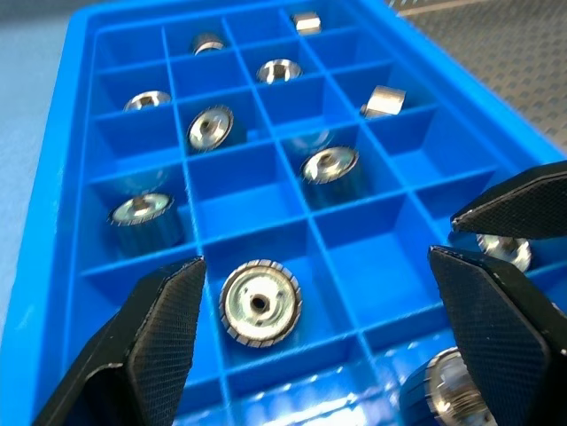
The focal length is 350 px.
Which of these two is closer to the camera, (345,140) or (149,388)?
(149,388)

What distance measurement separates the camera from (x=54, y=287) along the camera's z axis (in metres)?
0.123

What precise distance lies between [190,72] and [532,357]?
0.259 m

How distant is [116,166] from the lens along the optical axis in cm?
22.3

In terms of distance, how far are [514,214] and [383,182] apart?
75 millimetres

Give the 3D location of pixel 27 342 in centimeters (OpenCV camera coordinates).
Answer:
(-8.0, 3.9, 10.7)

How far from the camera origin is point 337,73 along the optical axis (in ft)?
0.772

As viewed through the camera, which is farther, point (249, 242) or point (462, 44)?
point (462, 44)

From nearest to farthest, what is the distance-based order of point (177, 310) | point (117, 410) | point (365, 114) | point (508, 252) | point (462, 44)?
1. point (117, 410)
2. point (177, 310)
3. point (508, 252)
4. point (365, 114)
5. point (462, 44)

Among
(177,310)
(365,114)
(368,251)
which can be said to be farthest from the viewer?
(365,114)

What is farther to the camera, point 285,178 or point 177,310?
point 285,178

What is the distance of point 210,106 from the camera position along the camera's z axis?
0.739 feet

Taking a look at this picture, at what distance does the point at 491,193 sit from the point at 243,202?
129mm

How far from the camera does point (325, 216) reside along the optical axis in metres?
0.168

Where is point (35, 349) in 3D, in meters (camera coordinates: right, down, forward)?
(-0.076, 0.041, 0.106)

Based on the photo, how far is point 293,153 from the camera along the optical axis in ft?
0.671

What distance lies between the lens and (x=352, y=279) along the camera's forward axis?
0.178 meters

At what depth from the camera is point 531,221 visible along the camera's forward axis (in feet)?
0.395

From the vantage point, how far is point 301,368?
0.470ft

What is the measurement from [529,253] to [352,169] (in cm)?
9.1

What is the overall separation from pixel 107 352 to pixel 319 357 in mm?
96

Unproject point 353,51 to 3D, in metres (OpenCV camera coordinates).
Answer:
(0.055, -0.132, 0.280)

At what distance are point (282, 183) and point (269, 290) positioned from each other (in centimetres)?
6.8
